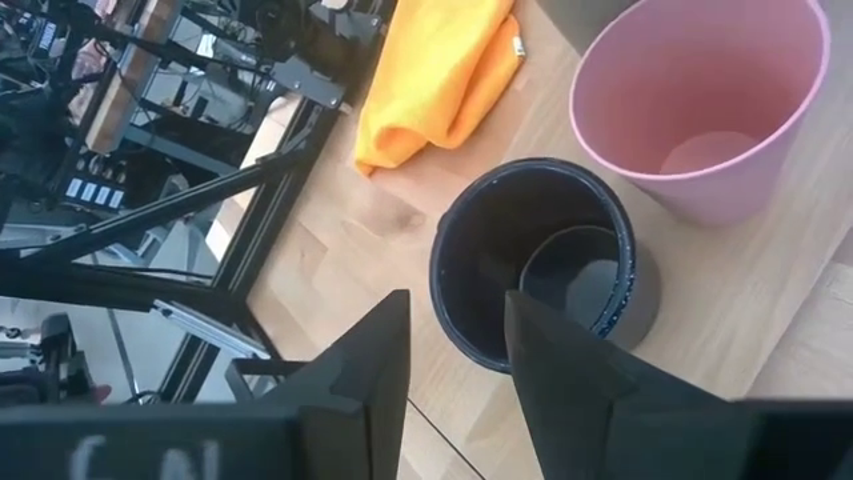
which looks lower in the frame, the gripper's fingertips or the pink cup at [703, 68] the gripper's fingertips
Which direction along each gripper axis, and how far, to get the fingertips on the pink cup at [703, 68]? right by 12.1 centimeters, up by 6.0 centimeters and forward by 12.5 centimeters
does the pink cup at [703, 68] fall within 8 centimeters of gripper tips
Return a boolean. false
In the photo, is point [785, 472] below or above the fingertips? below
